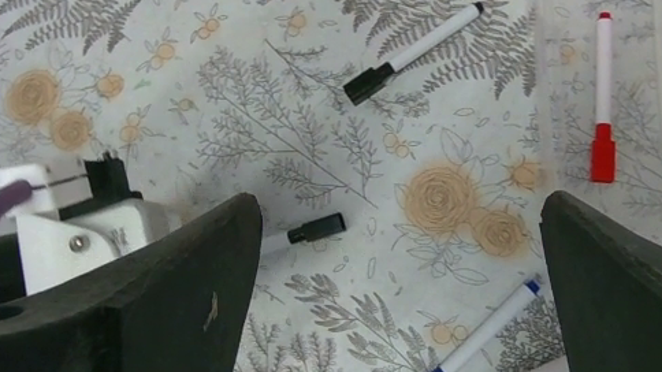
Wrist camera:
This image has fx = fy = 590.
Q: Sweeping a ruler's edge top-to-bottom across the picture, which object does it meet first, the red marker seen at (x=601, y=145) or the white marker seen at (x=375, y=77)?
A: the white marker
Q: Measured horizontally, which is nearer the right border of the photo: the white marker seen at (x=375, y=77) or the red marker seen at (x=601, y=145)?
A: the red marker
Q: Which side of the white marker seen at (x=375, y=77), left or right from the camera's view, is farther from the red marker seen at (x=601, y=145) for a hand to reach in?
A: left
